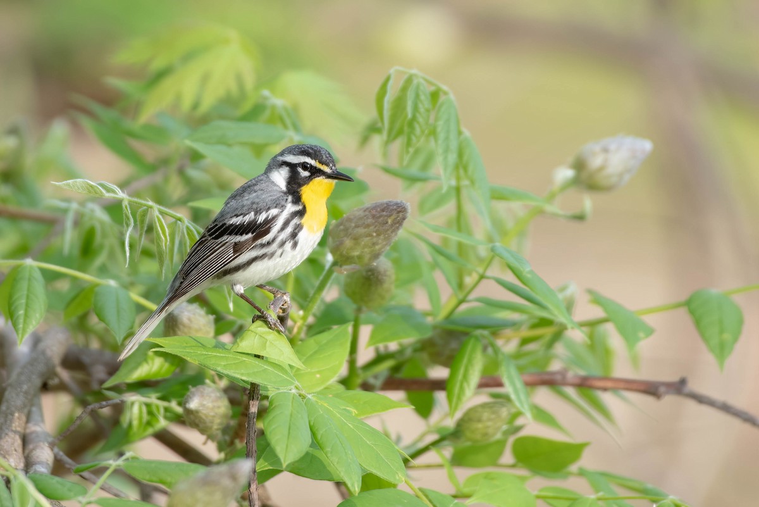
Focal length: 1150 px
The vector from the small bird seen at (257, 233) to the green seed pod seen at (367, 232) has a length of 0.12 m.
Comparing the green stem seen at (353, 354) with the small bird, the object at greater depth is the small bird.
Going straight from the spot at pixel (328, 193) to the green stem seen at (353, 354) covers 0.11 m.
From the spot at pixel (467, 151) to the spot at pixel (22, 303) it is 0.18 m.
